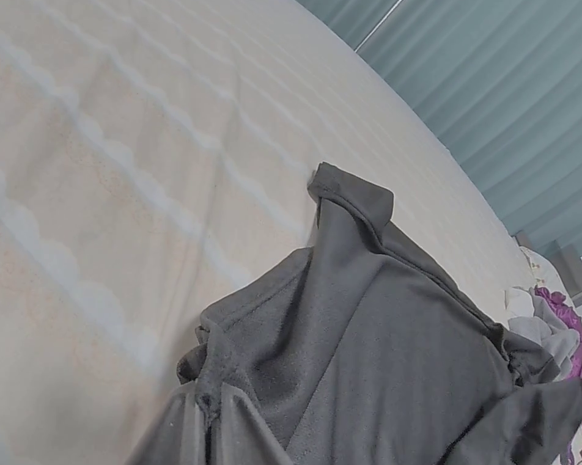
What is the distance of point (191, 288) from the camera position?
0.533 feet

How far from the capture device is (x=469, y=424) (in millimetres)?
280

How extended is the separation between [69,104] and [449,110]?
168.7 cm

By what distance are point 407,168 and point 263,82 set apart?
0.341 metres

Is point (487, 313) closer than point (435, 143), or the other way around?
point (487, 313)

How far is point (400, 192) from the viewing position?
19.15 inches

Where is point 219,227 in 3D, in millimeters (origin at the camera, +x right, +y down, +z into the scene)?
(-46, -4, 199)

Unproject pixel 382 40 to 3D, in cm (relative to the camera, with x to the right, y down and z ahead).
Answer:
(47.6, -90.6, 140.0)

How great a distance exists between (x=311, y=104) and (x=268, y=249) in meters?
0.297

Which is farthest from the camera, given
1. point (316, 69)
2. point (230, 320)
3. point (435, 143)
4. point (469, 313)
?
point (435, 143)

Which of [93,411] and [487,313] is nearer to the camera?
[93,411]

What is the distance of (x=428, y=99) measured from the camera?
148.4cm

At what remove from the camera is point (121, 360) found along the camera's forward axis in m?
0.120

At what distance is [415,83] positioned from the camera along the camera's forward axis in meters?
1.463

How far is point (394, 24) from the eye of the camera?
52.91 inches

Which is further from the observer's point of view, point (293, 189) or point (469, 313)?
point (469, 313)

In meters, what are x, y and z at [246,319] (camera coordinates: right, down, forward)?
(-0.022, 0.046, 0.162)

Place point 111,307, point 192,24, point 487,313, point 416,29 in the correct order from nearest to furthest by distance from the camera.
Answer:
point 111,307 → point 192,24 → point 487,313 → point 416,29

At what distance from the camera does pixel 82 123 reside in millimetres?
164

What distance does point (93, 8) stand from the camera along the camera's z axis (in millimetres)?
238

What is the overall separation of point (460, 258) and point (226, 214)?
46.8cm

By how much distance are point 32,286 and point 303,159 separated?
0.886 ft

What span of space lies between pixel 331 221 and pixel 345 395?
0.130 metres
